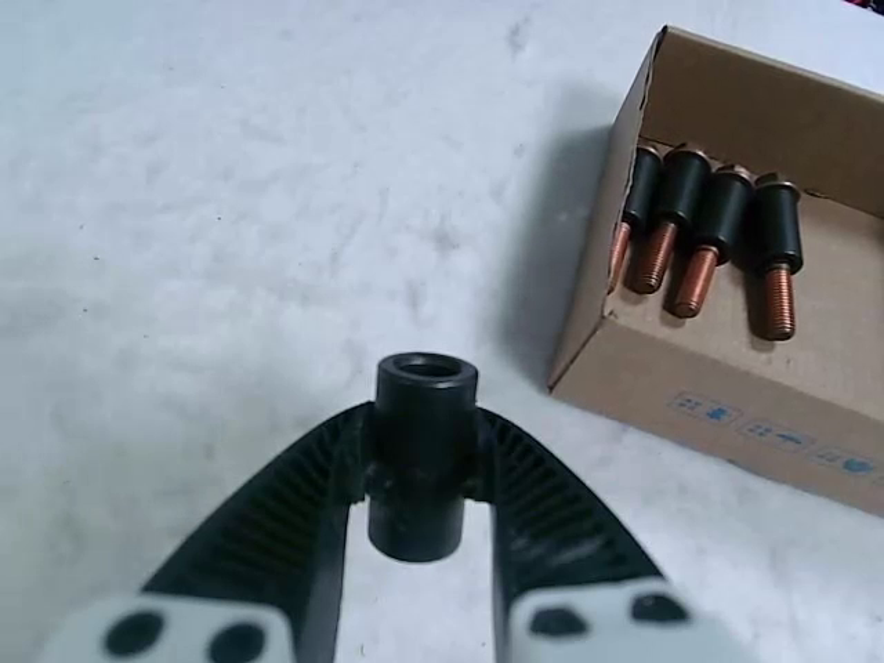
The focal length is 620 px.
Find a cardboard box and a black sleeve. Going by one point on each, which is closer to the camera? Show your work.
Cardboard box: pixel (718, 401), depth ~ 18.2 cm
Black sleeve: pixel (423, 482), depth ~ 12.4 cm
Comparison: 12.4 < 18.2
Closer to the camera: black sleeve
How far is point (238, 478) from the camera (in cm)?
18.5
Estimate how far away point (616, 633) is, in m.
0.073
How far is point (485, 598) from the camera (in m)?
0.178
